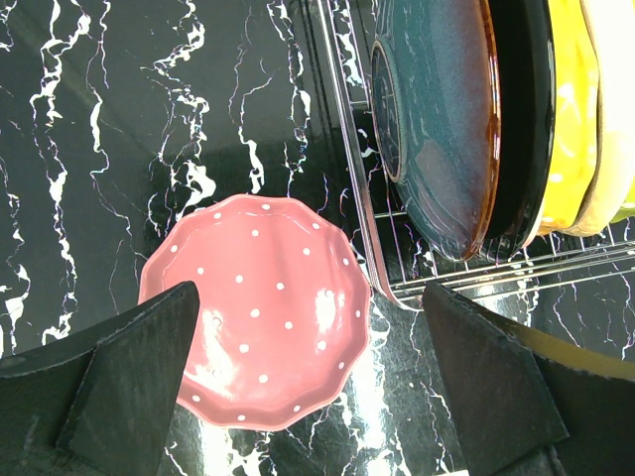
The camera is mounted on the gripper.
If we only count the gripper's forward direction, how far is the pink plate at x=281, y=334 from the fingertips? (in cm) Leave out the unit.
7.5

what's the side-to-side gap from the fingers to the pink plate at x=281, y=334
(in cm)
3.1 to the left

